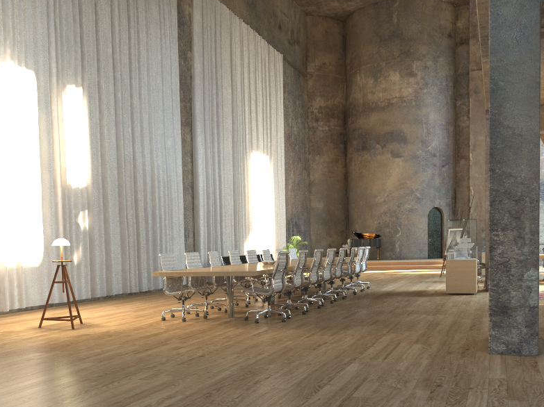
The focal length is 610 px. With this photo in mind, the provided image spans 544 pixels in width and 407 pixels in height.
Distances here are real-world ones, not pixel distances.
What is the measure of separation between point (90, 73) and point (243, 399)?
420 inches

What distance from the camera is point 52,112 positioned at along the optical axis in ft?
40.0

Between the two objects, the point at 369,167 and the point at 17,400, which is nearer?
the point at 17,400

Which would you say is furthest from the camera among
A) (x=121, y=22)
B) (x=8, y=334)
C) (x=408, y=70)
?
(x=408, y=70)

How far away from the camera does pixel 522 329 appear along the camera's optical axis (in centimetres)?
572

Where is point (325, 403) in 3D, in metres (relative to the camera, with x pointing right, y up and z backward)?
(0.37, -1.38, -4.09)

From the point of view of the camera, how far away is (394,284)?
15993 millimetres

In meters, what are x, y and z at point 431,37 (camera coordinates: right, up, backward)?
(6.90, 7.08, -27.68)

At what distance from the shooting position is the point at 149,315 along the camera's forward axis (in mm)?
9920

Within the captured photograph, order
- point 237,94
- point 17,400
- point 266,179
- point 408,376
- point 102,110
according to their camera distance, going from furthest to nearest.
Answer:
point 266,179, point 237,94, point 102,110, point 408,376, point 17,400

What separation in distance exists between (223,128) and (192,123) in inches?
71.2

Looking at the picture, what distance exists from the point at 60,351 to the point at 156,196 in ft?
29.7

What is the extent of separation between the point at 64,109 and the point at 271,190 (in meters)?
11.8

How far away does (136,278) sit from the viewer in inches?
567

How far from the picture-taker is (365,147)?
1109 inches

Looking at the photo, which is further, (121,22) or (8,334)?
(121,22)

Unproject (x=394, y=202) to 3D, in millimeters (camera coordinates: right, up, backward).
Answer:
(5382, 24, -27223)

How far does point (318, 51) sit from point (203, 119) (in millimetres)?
12502

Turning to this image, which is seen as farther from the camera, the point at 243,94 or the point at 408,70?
the point at 408,70

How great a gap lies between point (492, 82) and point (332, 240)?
23.2 meters

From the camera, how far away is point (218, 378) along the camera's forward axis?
16.4ft

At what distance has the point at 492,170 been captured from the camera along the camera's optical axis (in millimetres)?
5919

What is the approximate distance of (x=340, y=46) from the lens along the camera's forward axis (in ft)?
98.6
